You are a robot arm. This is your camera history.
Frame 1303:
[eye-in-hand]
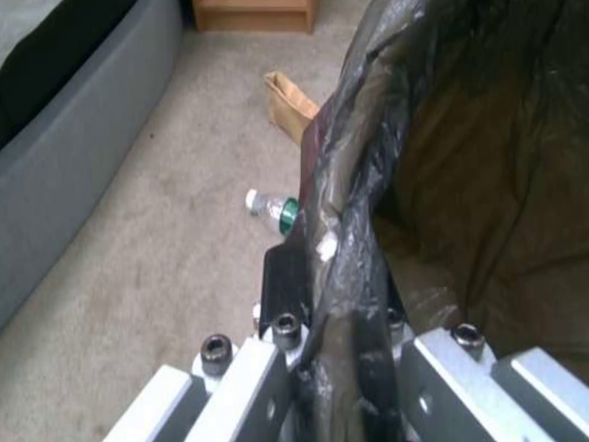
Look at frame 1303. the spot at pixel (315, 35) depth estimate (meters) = 1.157
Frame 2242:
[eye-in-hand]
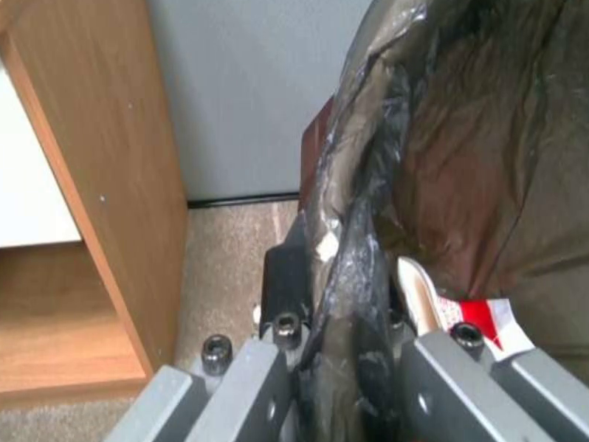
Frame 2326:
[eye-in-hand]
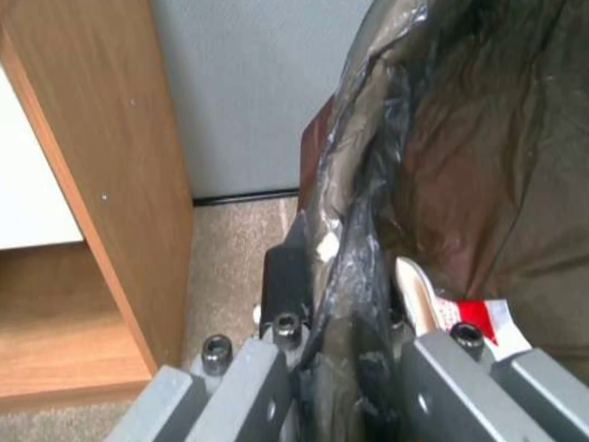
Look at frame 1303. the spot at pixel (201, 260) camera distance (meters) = 0.687
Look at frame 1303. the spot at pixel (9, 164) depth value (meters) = 0.552
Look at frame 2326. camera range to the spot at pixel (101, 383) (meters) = 0.493
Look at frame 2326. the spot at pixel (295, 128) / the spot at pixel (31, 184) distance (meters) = 0.439
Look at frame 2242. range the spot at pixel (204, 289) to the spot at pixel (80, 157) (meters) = 0.347
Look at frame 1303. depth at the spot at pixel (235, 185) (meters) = 0.796
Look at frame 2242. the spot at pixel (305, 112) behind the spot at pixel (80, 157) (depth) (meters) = 0.325
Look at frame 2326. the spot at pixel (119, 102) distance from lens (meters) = 0.397
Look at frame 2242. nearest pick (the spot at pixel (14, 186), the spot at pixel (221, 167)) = spot at pixel (14, 186)
